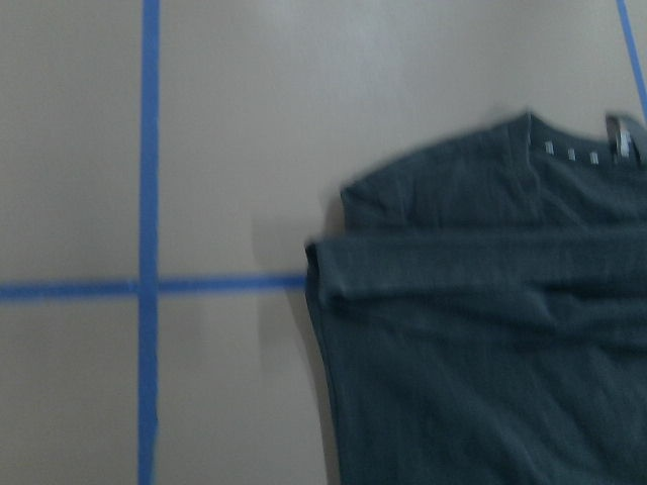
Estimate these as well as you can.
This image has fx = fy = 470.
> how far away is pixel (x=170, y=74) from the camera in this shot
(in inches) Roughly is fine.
11 in
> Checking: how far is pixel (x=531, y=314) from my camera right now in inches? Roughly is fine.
12 in
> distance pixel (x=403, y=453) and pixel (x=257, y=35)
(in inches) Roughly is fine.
11 in
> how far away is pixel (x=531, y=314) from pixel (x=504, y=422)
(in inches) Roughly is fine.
3 in
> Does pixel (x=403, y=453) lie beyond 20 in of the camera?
no
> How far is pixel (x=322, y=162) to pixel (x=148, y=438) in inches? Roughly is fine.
7 in
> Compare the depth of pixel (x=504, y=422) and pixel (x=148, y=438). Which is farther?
pixel (x=504, y=422)
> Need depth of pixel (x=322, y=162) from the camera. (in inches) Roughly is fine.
12 in
